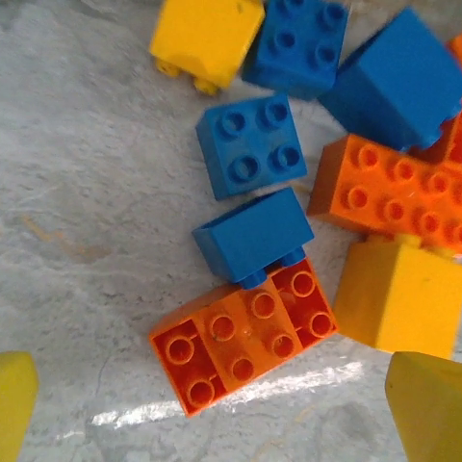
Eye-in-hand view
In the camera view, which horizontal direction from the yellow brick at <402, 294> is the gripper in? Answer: left
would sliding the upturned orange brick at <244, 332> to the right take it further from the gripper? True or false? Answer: True.
